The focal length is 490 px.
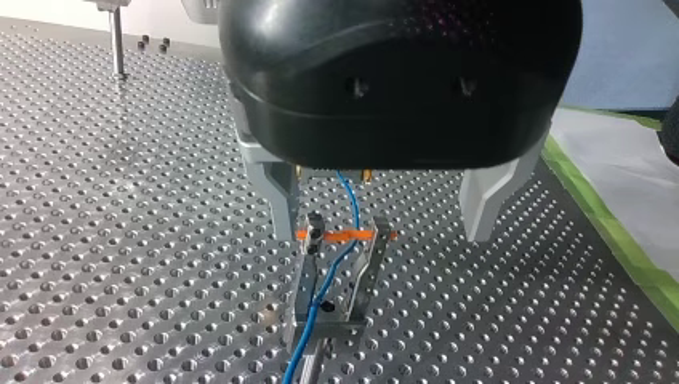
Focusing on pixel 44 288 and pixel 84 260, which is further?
pixel 84 260

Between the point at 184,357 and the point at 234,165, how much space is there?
23.4 centimetres

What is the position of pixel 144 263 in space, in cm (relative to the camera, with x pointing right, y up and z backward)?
(-14.9, -4.2, -36.4)

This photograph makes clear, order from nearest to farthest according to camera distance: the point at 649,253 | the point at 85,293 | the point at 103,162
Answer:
the point at 85,293 < the point at 103,162 < the point at 649,253

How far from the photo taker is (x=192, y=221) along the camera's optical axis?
413 mm

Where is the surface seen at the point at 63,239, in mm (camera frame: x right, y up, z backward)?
(-212, -24, -368)

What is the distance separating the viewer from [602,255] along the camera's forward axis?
49.2cm

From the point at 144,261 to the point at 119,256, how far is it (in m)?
0.019

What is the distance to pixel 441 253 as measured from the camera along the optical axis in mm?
443

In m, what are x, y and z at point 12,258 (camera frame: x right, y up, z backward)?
(-0.235, -0.036, -0.344)

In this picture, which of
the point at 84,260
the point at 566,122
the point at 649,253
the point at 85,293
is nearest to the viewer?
the point at 85,293

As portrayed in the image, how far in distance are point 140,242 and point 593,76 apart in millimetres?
865

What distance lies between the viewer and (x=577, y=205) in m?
0.565

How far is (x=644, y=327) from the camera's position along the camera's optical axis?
41.4cm

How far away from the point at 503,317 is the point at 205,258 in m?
0.242

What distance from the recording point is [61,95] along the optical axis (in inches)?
21.37

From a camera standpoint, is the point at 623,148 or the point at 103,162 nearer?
the point at 103,162

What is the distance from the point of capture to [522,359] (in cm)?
35.8

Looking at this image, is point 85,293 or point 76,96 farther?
point 76,96

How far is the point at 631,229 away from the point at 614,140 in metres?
0.286

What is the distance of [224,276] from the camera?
36.8 centimetres

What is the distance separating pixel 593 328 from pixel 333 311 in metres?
0.295

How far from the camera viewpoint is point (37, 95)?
0.534m
